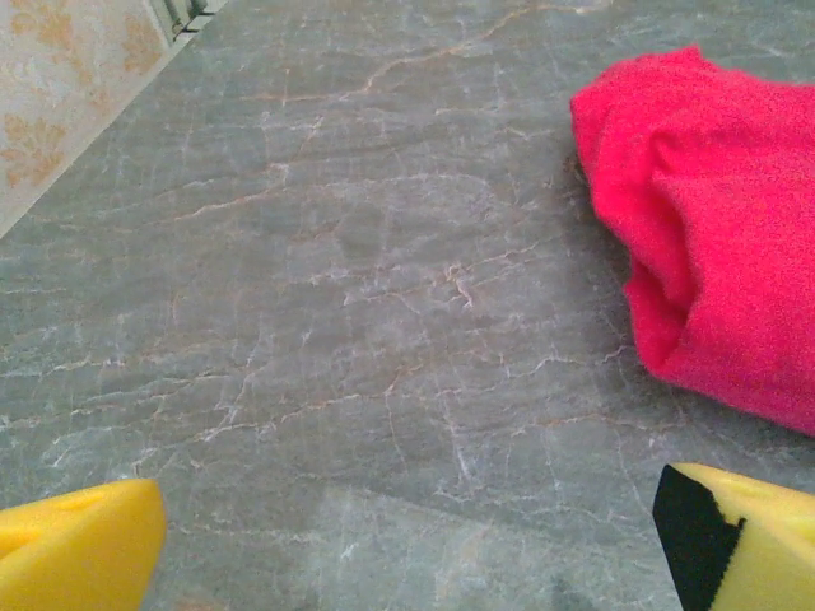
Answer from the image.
**Question:** Advance the TCP 0.09 m along its approach direction: would it remain short of the cloth at (697,149)?
**Answer:** Yes.

